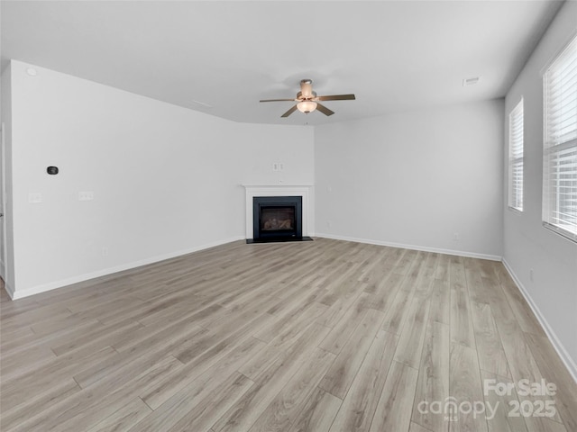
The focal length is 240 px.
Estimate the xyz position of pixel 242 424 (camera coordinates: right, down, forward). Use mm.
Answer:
(-247, 1111, 1292)

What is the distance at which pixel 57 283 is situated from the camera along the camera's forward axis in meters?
3.15

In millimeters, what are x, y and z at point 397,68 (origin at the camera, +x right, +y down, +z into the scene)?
(1352, -1834, 3020)

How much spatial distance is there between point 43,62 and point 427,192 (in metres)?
6.02

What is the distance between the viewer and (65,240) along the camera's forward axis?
321 cm

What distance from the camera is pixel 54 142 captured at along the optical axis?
3.08m

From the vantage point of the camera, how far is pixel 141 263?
4031mm

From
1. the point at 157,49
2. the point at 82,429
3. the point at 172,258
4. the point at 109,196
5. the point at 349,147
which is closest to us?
the point at 82,429

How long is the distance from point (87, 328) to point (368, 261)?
373 centimetres

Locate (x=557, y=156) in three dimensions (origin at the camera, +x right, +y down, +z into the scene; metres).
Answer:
(2.28, -0.51, 2.05)

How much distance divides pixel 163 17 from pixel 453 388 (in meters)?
3.56

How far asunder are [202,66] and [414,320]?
3.65m

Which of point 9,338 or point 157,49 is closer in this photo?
point 9,338

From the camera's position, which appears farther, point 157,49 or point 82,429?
point 157,49

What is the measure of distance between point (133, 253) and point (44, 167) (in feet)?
5.27

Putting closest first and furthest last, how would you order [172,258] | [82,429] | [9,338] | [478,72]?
[82,429] → [9,338] → [478,72] → [172,258]

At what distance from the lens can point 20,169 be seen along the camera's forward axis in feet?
9.34

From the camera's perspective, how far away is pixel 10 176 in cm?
288

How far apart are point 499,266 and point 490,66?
9.45 feet

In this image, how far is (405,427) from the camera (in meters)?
1.26

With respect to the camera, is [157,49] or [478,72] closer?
[157,49]

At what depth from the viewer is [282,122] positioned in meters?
5.69

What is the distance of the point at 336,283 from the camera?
3209 mm
